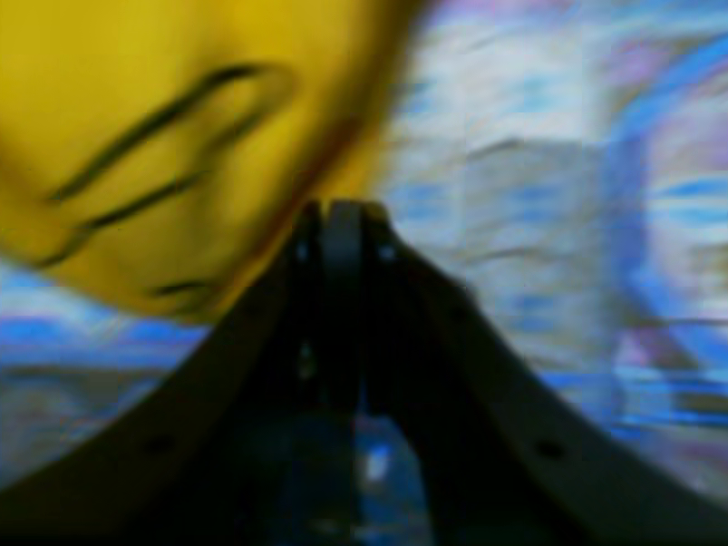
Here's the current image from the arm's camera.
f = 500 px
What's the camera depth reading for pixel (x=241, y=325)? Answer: 8.0 cm
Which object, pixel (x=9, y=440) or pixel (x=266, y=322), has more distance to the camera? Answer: pixel (x=9, y=440)
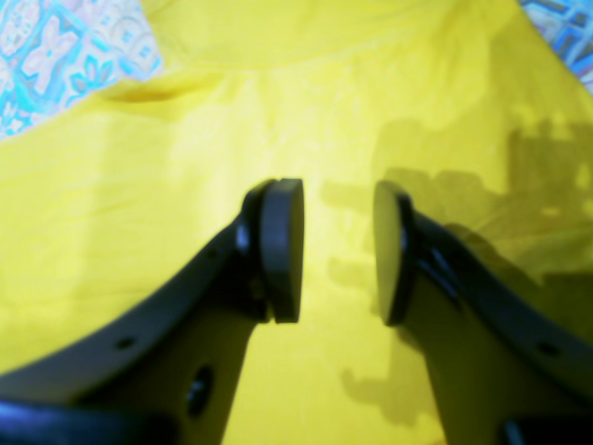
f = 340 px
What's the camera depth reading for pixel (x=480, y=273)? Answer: 7.1 cm
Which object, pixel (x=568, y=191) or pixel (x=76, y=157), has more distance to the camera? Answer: pixel (x=76, y=157)
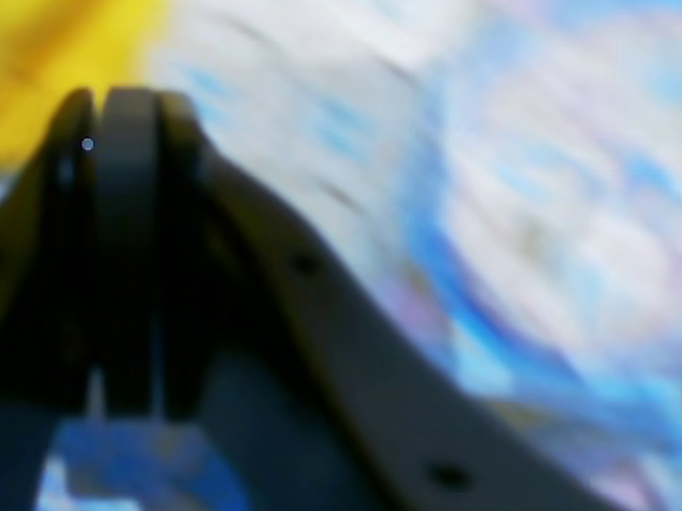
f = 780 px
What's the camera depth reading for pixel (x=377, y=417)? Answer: 6.7 cm
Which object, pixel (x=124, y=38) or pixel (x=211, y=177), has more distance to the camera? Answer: pixel (x=124, y=38)
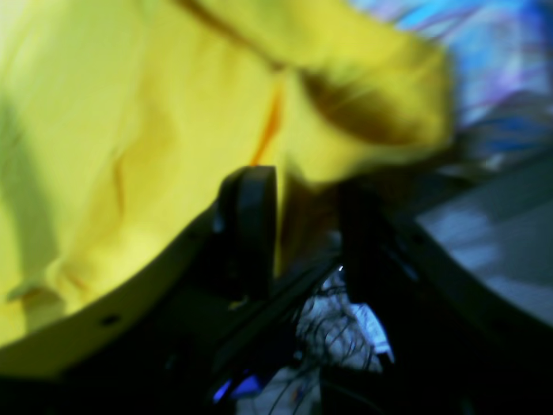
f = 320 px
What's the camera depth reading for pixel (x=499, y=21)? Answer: 10.7 cm
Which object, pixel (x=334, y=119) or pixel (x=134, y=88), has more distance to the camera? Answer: pixel (x=134, y=88)
